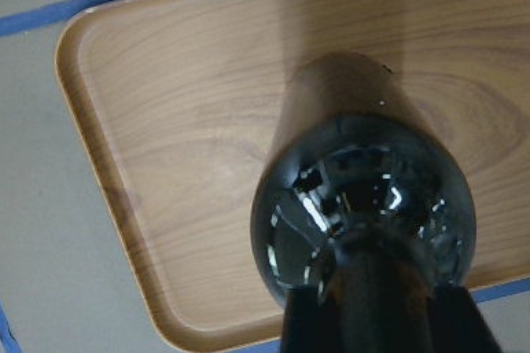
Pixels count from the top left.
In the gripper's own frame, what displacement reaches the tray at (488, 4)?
Go 7.7 cm to the right, 8.9 cm up and 20.5 cm forward.
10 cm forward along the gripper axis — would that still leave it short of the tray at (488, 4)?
Yes.
